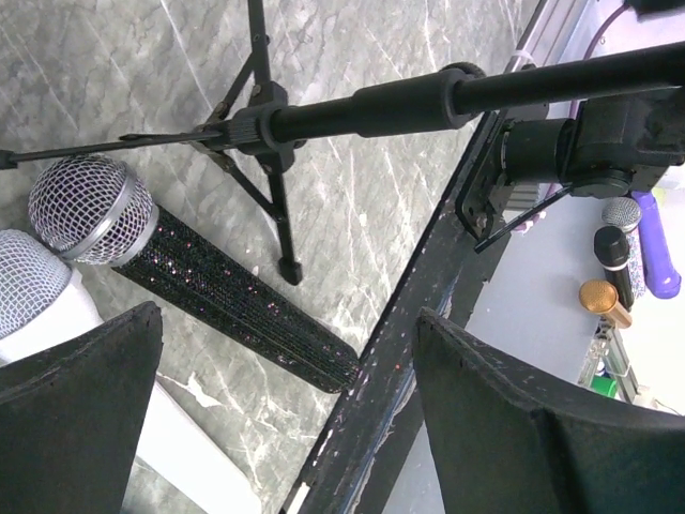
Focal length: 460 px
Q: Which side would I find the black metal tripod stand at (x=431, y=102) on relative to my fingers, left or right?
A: right
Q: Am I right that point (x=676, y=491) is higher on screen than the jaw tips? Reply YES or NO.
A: NO
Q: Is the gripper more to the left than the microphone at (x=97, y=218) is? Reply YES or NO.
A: NO
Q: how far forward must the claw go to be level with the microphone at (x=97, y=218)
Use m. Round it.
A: 0.05
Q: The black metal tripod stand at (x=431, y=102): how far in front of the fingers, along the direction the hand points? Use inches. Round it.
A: 2
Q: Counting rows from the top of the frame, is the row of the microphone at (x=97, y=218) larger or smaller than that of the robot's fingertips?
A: smaller
